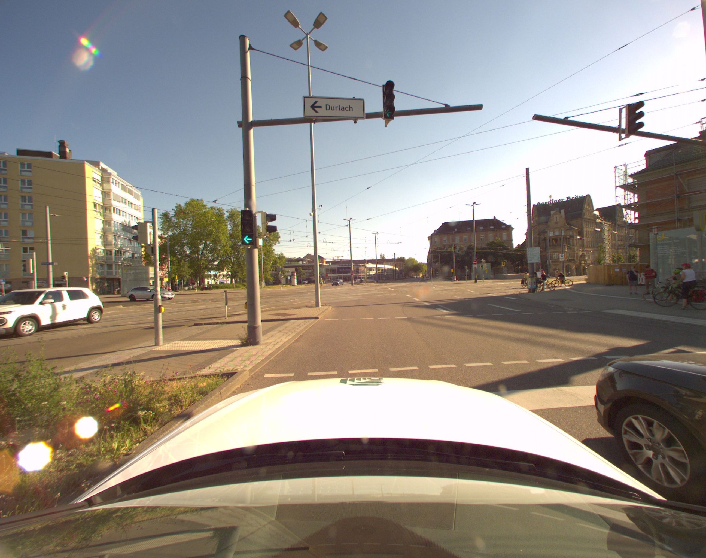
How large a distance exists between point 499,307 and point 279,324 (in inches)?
432

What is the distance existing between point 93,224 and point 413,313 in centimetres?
6147

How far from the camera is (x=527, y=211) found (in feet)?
74.0

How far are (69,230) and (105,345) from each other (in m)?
57.0

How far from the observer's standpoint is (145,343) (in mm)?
7163

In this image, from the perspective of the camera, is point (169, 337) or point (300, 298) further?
point (300, 298)

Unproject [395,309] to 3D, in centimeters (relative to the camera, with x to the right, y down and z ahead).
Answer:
(190, 160, 1331)

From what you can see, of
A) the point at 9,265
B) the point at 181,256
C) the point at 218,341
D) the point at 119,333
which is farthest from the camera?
the point at 181,256

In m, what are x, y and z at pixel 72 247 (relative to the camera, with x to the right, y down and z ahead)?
(-48.12, -4.96, 44.59)

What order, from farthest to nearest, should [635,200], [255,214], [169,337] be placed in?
[635,200] > [169,337] > [255,214]

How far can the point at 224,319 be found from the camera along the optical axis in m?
10.4

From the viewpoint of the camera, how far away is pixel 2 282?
121 ft

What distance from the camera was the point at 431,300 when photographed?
17805mm

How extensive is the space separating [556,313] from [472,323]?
492 centimetres

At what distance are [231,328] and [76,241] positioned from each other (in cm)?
5692

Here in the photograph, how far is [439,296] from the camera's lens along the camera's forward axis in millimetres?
20715

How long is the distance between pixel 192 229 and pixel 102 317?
162ft

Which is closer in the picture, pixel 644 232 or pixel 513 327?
pixel 513 327

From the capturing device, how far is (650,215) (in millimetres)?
25764

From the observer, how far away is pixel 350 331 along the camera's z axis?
7812 mm

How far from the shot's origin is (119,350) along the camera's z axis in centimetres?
649

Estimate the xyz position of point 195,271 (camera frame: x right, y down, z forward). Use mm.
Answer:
(-36958, -1335, 59990)

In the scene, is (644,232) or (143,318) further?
(644,232)
